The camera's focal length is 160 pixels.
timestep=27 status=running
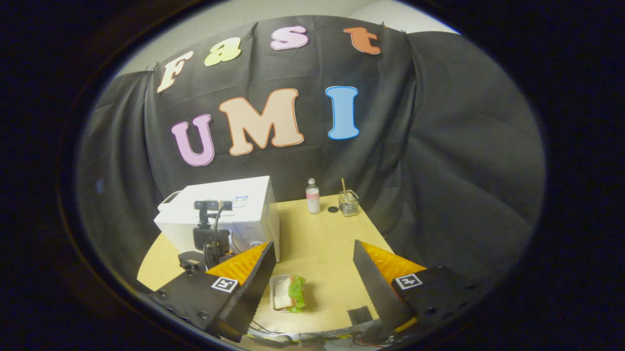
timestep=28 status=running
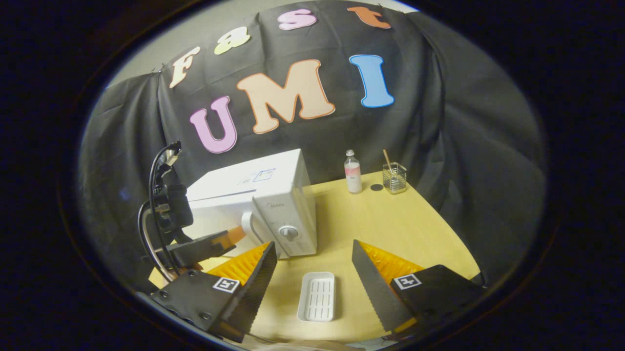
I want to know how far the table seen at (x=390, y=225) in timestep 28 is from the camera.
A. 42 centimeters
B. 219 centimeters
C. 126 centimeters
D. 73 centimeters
A.

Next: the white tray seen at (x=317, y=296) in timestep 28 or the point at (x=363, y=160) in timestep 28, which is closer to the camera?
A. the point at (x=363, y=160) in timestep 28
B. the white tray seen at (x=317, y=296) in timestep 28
B.

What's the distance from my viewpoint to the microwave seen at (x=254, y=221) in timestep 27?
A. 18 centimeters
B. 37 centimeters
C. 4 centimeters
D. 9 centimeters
B.

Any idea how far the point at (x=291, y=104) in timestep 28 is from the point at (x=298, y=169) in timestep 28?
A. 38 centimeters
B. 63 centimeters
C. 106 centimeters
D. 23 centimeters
A.

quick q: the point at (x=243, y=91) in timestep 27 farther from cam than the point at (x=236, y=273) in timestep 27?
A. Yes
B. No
A.

